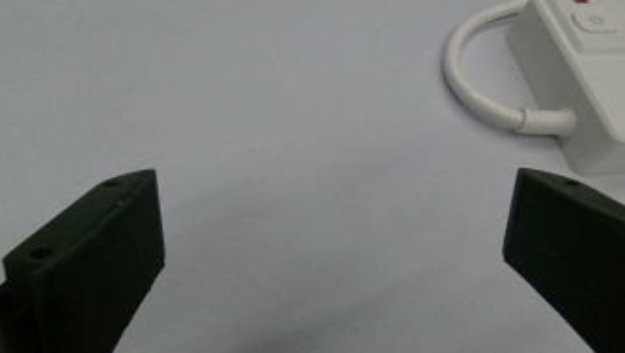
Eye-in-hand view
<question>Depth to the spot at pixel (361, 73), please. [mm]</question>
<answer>186 mm.</answer>
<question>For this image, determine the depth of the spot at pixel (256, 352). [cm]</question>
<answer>12.4 cm.</answer>
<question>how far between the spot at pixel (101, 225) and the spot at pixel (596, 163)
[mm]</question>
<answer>170 mm.</answer>
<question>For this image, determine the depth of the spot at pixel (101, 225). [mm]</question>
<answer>71 mm.</answer>
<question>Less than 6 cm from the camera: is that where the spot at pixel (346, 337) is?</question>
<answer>No.</answer>
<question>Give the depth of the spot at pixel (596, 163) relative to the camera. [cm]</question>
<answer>15.6 cm.</answer>
